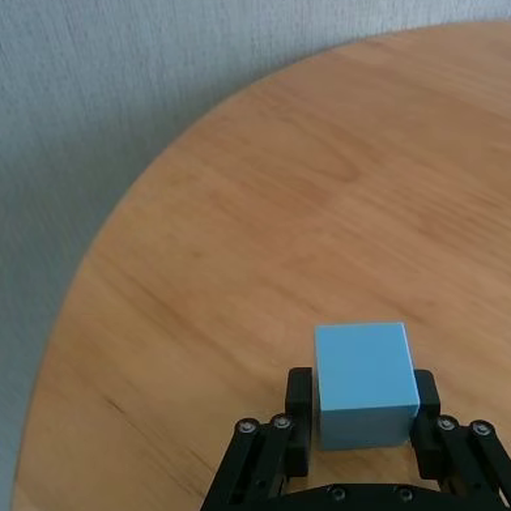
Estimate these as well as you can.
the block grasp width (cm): 2.8
